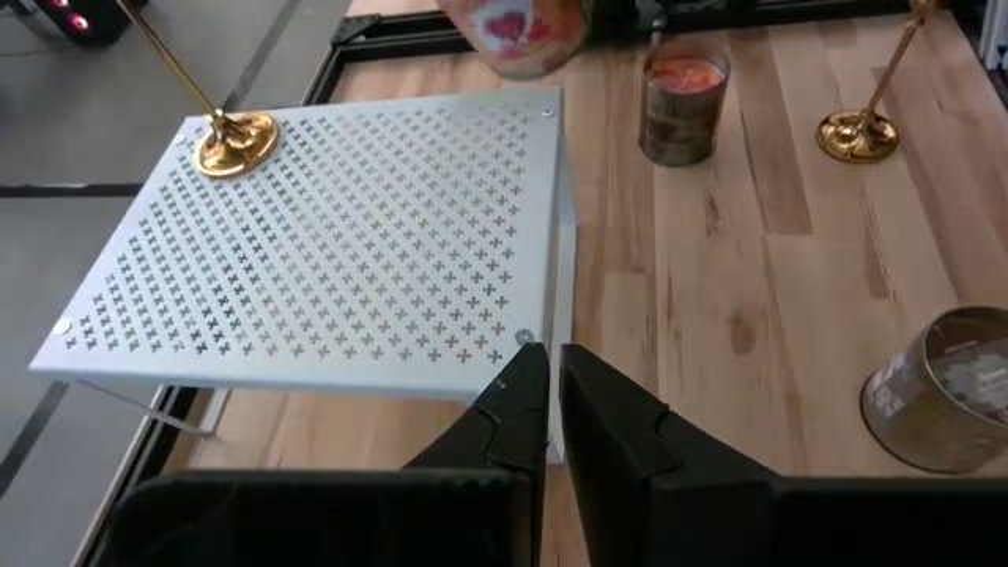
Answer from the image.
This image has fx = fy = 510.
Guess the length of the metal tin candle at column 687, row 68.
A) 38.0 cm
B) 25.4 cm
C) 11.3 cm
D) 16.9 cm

C

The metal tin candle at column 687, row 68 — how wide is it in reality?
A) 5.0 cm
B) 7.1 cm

B

